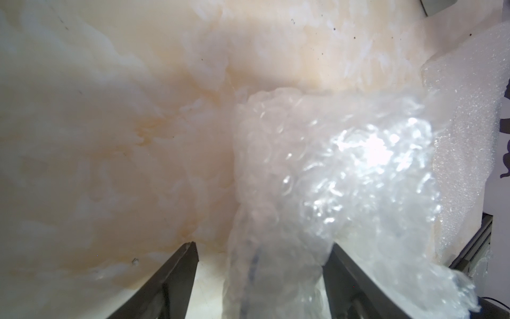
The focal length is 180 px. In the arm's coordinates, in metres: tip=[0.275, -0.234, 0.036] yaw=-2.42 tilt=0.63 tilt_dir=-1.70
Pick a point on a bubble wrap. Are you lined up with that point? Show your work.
Bubble wrap: pixel (466, 165)
Spot straight below the gripper: (238, 235)
Error right in the picture ~ 0.448 m
Error up in the picture ~ 0.015 m
Picture right, in the arm's axes = (cos(yaw), sin(yaw)) = (cos(-2.42), sin(-2.42)) = (-0.751, -0.661)
Picture up, in the arm's axes = (-sin(yaw), cos(yaw)) = (0.661, -0.751)
Move = error right * picture right + error up * picture up = 0.448 * (-0.751, -0.661) + 0.015 * (0.661, -0.751) = (-0.327, -0.307) m
New position = tip + move = (0.275, -0.234) + (-0.327, -0.307) = (-0.052, -0.541) m
Distance to move = sqrt((-0.327)**2 + (-0.307)**2) = 0.449 m
Lined up (within 0.02 m)? 0.449 >= 0.02, so no
